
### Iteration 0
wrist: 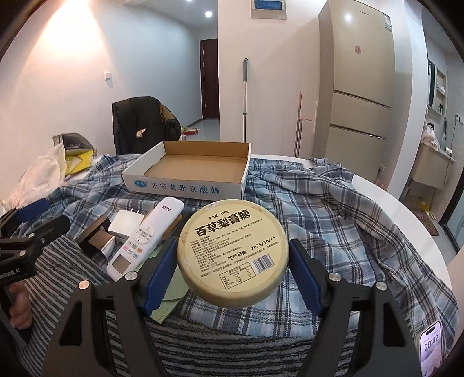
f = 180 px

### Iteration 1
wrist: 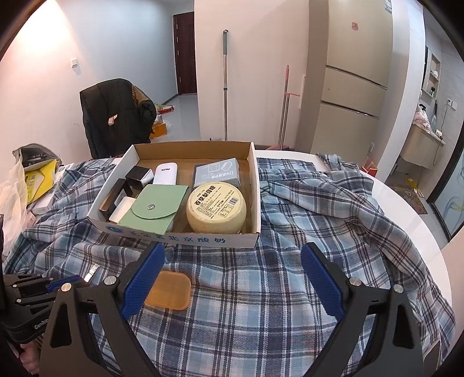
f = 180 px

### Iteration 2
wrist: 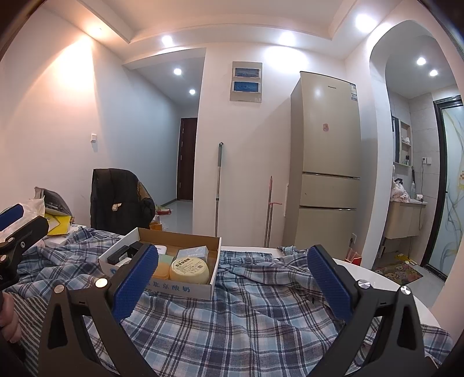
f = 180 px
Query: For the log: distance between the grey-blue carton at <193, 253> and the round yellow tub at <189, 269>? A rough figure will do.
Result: 8 centimetres
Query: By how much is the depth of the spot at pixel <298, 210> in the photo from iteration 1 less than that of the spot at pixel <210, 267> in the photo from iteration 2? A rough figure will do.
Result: 10 centimetres
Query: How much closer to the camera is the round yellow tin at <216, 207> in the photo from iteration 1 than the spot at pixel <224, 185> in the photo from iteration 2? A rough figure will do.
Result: 156 centimetres
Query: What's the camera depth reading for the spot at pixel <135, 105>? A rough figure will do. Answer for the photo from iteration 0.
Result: 123 centimetres
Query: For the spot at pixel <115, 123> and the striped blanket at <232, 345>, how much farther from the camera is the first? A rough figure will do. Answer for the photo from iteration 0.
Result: 114 centimetres
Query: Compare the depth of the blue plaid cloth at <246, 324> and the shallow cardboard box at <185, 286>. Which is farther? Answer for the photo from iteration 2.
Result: the shallow cardboard box
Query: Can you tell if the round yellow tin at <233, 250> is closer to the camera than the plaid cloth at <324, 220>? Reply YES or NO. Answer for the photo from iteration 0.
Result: YES
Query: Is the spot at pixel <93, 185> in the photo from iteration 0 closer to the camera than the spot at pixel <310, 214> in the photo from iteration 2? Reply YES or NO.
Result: YES
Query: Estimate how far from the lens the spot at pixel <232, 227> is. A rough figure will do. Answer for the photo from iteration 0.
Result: 11 centimetres
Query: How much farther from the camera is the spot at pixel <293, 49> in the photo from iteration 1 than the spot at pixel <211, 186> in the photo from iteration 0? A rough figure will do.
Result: 76 centimetres
